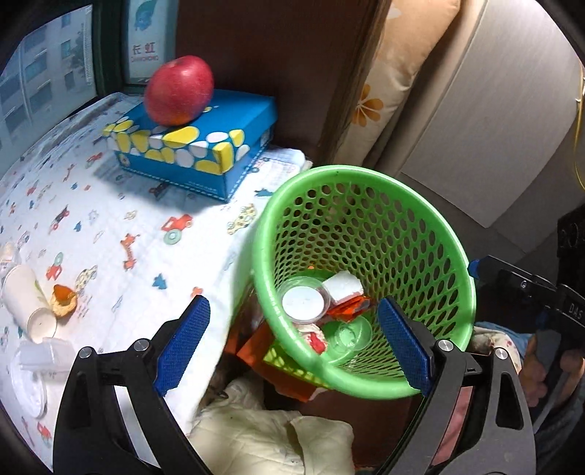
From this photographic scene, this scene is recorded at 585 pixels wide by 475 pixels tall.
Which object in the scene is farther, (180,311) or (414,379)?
(180,311)

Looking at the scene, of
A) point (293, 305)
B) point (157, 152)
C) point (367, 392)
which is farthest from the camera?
point (293, 305)

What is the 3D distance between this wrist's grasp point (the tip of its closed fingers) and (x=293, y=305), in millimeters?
267

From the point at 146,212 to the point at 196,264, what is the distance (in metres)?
0.112

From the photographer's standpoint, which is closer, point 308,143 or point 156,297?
point 156,297

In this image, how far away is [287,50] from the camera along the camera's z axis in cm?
22.9

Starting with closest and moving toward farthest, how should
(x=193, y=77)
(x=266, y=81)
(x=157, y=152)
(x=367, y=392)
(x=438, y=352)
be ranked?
(x=438, y=352) → (x=367, y=392) → (x=193, y=77) → (x=157, y=152) → (x=266, y=81)

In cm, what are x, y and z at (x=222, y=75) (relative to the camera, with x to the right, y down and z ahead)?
(-11.4, -25.6, 27.9)

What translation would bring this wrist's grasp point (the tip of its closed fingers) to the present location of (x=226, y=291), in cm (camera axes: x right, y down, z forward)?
(-6.4, 1.8, 7.3)

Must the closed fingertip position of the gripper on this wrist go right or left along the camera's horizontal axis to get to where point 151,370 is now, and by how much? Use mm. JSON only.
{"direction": "left", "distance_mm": 49}

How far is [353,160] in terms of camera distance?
676 millimetres

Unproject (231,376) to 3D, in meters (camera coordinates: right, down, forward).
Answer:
(-0.152, 0.340, 0.452)

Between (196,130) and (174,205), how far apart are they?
10.0 centimetres

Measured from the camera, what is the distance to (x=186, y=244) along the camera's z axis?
22.9 centimetres

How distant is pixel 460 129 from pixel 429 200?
23.9 cm

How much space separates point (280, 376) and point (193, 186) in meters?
0.395

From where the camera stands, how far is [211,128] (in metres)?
0.219

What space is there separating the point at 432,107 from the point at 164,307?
24.62 inches

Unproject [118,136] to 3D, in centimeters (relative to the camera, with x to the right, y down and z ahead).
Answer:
(-23.8, -13.4, 21.2)

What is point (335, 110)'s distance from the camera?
0.291 meters

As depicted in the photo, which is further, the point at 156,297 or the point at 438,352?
the point at 156,297

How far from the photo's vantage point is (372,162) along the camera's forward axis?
81.4cm

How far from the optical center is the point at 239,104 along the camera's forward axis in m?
0.260

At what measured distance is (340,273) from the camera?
41.8 centimetres

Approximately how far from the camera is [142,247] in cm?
21.8

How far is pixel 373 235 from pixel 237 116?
0.267 metres

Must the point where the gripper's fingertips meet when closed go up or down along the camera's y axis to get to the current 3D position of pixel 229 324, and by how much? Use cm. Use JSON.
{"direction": "down", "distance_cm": 4.6}
